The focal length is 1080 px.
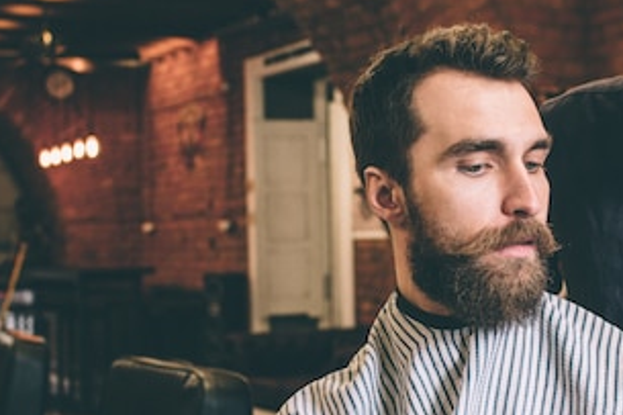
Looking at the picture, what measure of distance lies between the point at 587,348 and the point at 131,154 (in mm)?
9790

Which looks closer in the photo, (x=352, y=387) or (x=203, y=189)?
(x=352, y=387)

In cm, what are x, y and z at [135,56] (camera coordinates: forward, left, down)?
(1060, 168, -145)

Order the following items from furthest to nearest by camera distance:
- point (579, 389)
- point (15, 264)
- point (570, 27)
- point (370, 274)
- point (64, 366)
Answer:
point (15, 264) > point (64, 366) > point (370, 274) > point (570, 27) > point (579, 389)

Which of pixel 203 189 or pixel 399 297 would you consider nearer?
pixel 399 297

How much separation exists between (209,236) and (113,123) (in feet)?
6.51

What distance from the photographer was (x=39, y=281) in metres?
9.00

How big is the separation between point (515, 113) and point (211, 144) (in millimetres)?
8163

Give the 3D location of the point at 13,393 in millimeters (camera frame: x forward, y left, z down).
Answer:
(3131, 845, 530)

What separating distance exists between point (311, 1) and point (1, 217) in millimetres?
6427

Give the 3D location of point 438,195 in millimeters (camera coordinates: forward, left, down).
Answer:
(1372, -162, -16)

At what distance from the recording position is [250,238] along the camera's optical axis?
8.72 m

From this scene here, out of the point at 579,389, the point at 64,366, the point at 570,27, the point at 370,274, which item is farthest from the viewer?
the point at 64,366

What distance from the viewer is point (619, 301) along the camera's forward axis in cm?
153

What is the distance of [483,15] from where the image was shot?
525 cm

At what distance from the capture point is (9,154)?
11.1 meters

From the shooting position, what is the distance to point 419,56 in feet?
4.71

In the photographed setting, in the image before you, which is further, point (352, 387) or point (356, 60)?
point (356, 60)

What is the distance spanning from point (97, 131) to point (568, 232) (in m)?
9.43

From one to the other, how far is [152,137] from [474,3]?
5.98m

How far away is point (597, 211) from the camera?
5.16ft

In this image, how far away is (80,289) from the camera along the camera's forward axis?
8383 mm

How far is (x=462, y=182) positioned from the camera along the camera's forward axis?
53.8 inches
